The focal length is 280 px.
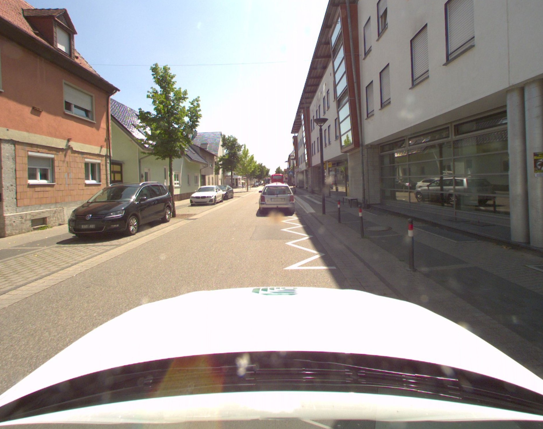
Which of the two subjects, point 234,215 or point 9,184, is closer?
point 9,184

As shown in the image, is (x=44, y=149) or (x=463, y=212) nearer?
(x=463, y=212)

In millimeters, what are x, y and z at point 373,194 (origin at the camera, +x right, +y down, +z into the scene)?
(4865, -948, 13420)

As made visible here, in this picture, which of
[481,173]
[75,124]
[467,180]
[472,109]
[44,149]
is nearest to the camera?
[472,109]

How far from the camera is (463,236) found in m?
6.66

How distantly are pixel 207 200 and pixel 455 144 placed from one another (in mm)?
15919

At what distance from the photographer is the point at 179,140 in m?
14.1

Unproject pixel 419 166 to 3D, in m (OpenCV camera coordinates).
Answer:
(17.31, -5.57, 32.42)

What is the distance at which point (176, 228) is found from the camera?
10.2m

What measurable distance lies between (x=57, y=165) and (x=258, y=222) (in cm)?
882

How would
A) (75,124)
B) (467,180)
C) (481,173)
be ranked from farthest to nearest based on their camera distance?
(75,124) > (467,180) > (481,173)

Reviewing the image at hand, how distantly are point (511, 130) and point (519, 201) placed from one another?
1.32 metres

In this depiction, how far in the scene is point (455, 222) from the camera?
7.59m

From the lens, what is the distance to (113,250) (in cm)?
707

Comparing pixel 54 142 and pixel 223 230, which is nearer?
pixel 223 230

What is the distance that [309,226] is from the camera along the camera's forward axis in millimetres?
9787

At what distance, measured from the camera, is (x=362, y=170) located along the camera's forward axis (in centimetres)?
1333

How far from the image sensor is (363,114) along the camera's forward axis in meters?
13.1

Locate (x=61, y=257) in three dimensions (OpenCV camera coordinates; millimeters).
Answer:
(-4793, 939, 6562)

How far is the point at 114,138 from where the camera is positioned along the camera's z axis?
18385mm

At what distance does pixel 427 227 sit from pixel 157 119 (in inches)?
472

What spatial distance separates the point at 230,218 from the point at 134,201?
13.1 ft

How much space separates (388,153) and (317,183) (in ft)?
69.0
